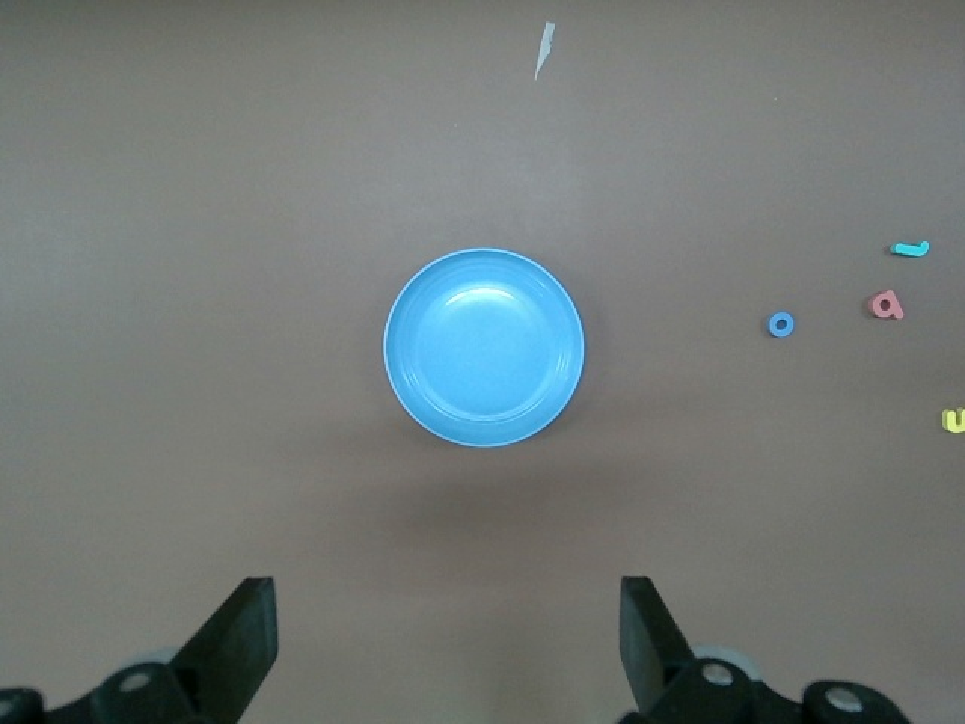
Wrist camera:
[INFO] width (the blue plate near (486, 347)): 19.8 cm.
[INFO] the blue plate near (486, 347) depth estimate: 59.1 cm.
